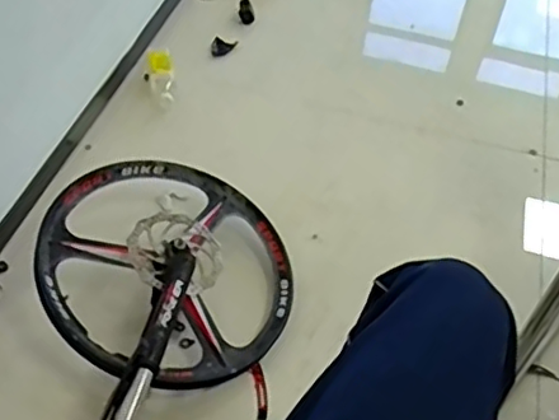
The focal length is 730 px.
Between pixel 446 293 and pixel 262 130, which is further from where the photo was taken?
pixel 262 130

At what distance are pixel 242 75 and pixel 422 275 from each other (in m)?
1.122

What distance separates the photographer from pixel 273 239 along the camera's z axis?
1272mm

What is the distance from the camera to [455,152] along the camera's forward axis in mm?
1527

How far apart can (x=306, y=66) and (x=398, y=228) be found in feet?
1.751

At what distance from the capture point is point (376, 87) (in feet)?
5.459

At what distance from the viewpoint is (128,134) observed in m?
1.464

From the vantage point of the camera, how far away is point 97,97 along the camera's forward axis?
4.902 ft

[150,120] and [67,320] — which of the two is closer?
[67,320]

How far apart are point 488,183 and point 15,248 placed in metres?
0.912

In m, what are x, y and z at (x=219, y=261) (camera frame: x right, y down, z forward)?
(-0.097, 0.083, 1.169)

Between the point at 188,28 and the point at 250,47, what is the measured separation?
156 mm

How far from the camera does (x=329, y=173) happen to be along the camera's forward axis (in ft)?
4.687

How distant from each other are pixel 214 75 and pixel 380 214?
1.735ft

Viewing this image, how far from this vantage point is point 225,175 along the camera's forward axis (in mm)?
1384

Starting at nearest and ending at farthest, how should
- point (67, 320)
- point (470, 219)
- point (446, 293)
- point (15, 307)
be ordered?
1. point (446, 293)
2. point (67, 320)
3. point (15, 307)
4. point (470, 219)

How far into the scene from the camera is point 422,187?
1.431 meters

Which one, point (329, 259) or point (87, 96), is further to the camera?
point (87, 96)

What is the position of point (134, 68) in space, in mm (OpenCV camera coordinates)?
(-320, -312, 1597)

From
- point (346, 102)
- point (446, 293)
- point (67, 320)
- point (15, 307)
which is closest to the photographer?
point (446, 293)

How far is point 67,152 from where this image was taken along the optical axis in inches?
55.34

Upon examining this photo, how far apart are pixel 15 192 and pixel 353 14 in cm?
99.3

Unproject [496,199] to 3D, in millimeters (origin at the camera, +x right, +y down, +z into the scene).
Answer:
(426, -21, 1434)
